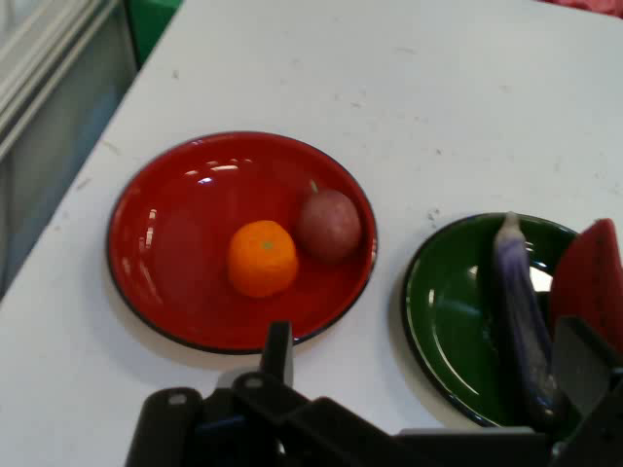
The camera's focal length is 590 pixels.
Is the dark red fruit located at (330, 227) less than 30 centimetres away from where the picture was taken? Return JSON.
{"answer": false}

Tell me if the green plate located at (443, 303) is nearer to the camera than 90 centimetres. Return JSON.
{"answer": true}

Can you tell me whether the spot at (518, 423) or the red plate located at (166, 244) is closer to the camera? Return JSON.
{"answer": "spot at (518, 423)"}

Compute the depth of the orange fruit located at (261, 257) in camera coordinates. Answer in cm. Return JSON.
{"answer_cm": 50.3}

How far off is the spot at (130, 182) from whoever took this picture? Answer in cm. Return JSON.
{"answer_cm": 55.9}

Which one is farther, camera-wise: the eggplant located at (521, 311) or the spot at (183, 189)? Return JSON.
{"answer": "spot at (183, 189)"}

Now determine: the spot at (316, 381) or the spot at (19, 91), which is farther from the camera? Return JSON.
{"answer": "spot at (19, 91)"}

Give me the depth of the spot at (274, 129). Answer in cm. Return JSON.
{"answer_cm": 67.0}

